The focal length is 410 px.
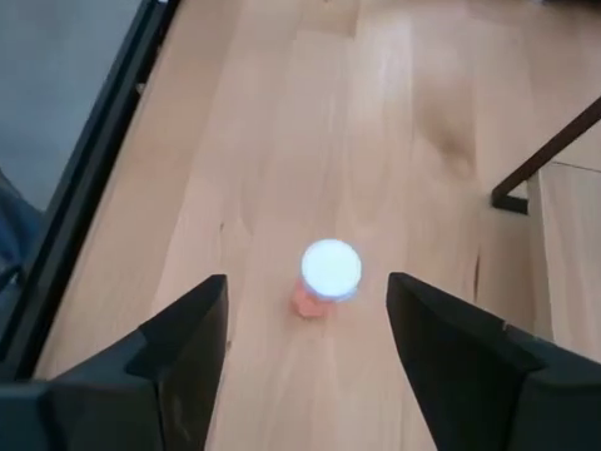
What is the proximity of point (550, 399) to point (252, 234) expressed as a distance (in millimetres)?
200

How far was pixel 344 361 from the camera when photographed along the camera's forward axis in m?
0.222

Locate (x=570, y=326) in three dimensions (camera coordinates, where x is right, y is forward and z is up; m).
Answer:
(0.126, 0.197, -0.047)

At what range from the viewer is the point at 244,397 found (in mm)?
209

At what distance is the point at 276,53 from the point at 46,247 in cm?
21.0

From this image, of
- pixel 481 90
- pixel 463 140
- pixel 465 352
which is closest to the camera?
pixel 465 352

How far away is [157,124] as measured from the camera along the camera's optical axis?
27.1 cm

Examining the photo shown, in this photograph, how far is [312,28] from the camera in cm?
32.2

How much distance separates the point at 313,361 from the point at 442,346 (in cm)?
14.7

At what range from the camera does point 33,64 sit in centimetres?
120.3

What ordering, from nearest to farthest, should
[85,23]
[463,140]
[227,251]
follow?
[227,251] < [463,140] < [85,23]

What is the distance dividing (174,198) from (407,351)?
18.8cm

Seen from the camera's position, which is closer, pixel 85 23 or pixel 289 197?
pixel 289 197

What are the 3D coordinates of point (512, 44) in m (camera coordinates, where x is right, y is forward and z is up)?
(0.173, 0.341, 0.148)

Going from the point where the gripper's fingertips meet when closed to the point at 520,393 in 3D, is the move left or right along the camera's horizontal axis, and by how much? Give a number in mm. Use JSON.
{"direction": "right", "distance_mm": 29}

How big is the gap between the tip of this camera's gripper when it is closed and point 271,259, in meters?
0.133

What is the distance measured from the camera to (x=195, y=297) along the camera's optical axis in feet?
0.279

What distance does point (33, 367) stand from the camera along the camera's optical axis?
205 millimetres

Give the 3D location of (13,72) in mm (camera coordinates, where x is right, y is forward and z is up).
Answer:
(-884, 1179, 472)

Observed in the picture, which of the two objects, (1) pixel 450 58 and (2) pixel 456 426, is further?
(1) pixel 450 58

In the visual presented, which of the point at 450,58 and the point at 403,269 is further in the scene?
the point at 450,58

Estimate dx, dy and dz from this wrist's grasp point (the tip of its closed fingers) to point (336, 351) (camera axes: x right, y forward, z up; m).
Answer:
(0.016, 0.114, -0.051)

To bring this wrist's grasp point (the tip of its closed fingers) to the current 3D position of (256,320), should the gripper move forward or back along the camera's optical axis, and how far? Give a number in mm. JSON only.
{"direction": "forward", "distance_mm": 116}

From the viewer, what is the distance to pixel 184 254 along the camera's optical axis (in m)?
0.236

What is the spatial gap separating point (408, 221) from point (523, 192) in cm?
8.5

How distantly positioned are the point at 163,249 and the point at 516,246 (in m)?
0.219

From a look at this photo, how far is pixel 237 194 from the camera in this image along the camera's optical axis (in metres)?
0.256
